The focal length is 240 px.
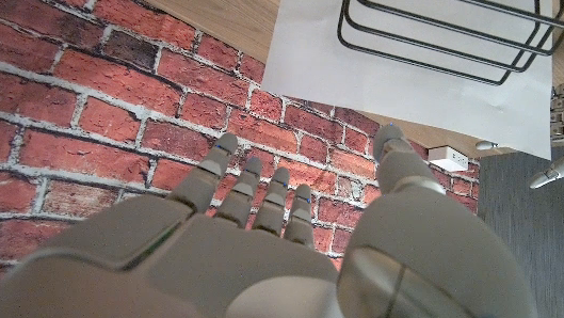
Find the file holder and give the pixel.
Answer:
(454, 20)

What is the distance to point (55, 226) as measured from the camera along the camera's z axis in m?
0.422

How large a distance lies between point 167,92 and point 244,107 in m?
0.158

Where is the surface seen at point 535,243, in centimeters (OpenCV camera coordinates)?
(95.6, 29.4, 81.8)

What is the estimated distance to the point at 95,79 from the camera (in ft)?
1.503

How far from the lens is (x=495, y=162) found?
887 millimetres

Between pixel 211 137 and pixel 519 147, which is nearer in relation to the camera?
pixel 519 147

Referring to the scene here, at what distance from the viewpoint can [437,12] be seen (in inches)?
9.00

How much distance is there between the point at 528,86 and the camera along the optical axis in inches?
8.47

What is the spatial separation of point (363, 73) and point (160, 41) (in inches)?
18.15

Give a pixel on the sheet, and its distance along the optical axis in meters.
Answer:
(401,74), 0.209 meters

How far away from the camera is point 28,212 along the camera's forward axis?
1.351 ft

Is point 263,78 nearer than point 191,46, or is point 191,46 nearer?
point 263,78

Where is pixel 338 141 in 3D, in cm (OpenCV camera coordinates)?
(16.2, -4.5, 66.9)

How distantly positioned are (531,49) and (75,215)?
2.020 feet

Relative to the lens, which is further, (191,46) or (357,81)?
(191,46)

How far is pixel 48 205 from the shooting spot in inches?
16.65

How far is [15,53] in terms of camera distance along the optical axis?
0.426m

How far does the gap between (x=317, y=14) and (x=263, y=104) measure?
1.235 feet
